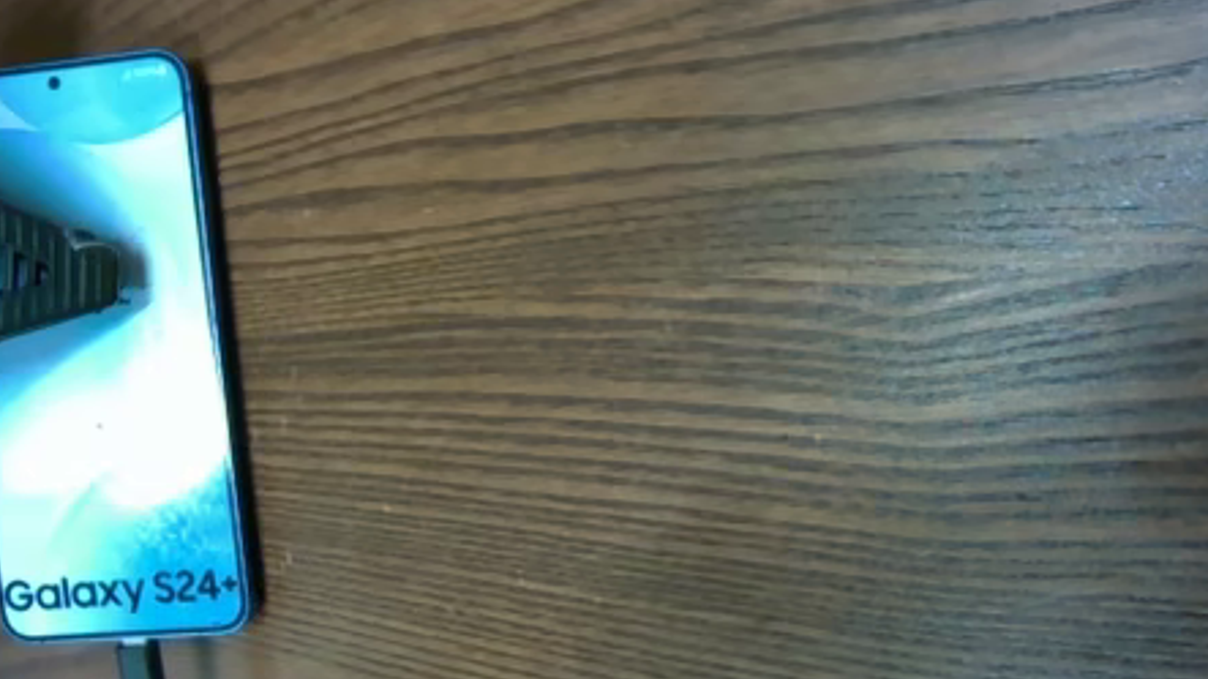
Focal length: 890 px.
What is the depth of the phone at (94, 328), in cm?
24.5
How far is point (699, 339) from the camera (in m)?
0.167
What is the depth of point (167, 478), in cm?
24.5
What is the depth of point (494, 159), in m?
0.187
